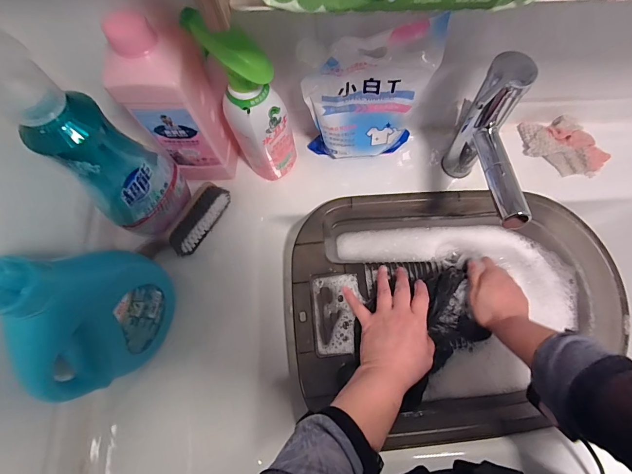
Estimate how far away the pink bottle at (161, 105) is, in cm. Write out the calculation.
Edges: (124, 10), (194, 180)
True span ≈ 22.0 cm
Apparent span = √((194 − 124)² + (180 − 10)²) = 184 px
Focal length ≈ 350 px
Distance from the camera = focal length × true span / apparent span = 350 × 22.0 / 184 = 41.8 cm
